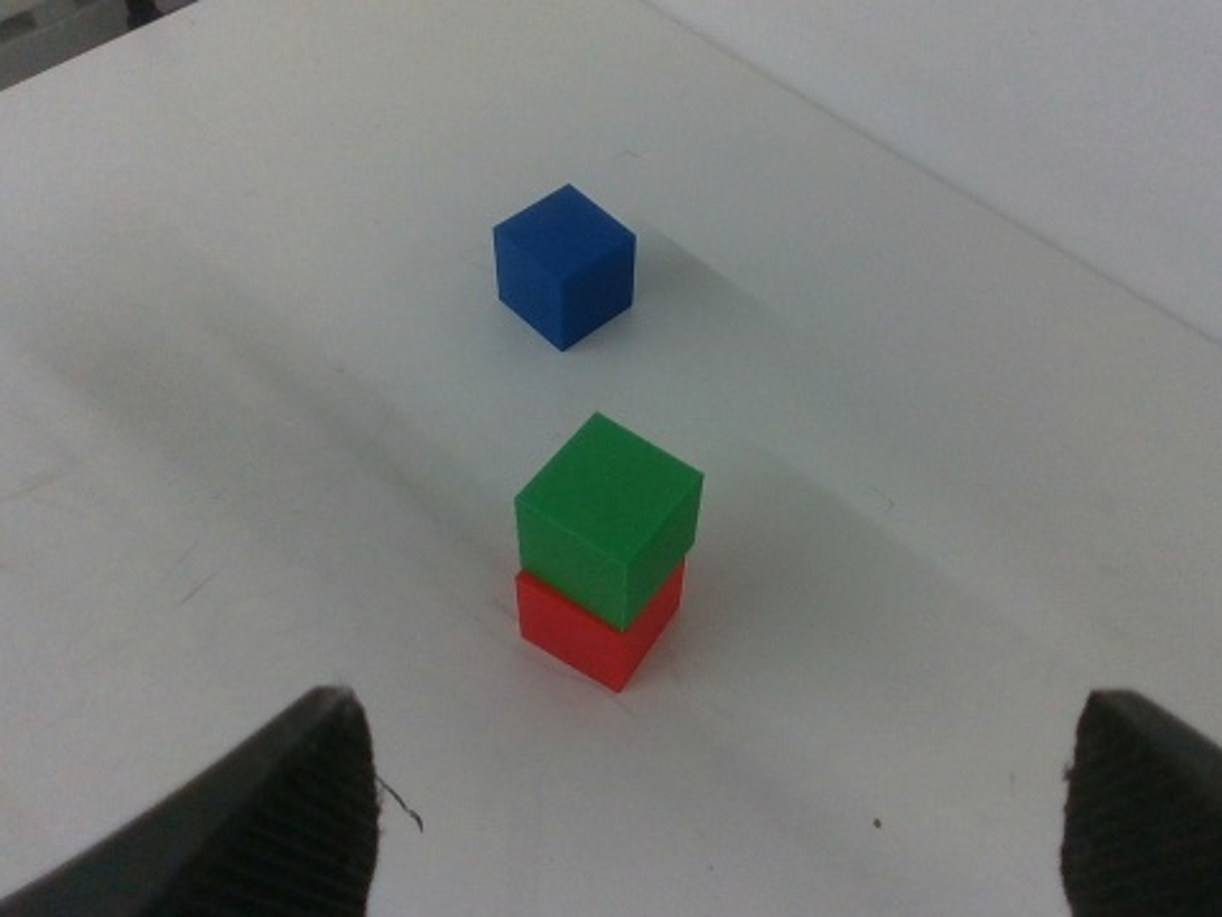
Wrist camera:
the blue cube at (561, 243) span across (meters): 0.074
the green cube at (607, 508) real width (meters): 0.062
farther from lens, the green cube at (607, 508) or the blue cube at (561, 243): blue cube
